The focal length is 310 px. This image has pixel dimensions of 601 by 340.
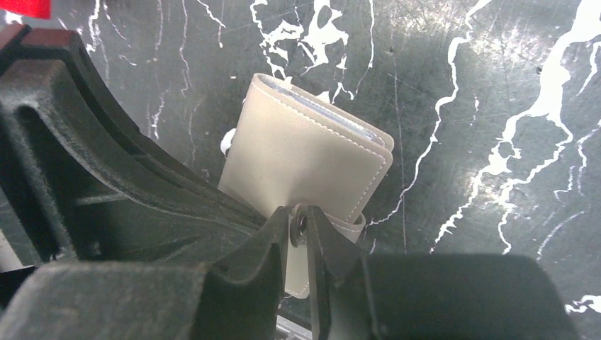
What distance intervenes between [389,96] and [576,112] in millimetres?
72

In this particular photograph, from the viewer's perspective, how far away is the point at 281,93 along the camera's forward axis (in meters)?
0.139

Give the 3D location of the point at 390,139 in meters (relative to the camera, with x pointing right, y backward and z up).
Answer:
(0.042, -0.145, 0.016)

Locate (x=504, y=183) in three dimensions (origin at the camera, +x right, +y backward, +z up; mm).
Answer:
(91, -136, -4)

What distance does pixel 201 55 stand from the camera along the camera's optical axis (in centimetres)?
17.0

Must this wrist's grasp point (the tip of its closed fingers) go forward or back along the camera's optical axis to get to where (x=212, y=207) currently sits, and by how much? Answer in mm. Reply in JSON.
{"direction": "back", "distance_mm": 18}

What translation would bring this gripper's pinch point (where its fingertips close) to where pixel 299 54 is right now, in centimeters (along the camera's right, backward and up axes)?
(0.1, -0.1, 7.7)

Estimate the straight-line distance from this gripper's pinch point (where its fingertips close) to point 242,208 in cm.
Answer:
2.7

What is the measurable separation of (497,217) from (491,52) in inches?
2.90

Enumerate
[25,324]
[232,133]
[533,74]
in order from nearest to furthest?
[25,324] → [533,74] → [232,133]

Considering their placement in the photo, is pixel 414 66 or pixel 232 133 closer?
pixel 414 66

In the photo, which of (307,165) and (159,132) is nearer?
(307,165)

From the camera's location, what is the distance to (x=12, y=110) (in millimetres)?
66

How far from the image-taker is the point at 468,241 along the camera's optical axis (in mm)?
151

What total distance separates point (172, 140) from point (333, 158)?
114mm

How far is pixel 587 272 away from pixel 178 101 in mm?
226

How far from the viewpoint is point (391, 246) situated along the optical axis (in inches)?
6.55

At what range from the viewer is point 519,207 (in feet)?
0.451

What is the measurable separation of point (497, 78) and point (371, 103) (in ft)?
0.170

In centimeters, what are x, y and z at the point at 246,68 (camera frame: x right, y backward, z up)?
(-2.9, -16.3, 5.6)

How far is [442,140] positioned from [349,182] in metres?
0.047

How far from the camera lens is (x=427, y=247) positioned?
0.159 metres

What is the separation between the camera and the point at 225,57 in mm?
166

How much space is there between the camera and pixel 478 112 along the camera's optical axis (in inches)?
5.16

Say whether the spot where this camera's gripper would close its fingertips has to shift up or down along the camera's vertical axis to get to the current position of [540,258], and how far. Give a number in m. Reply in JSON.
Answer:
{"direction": "down", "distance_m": 0.020}

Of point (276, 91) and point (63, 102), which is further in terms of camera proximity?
point (276, 91)

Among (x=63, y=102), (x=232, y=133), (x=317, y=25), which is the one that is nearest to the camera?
(x=63, y=102)
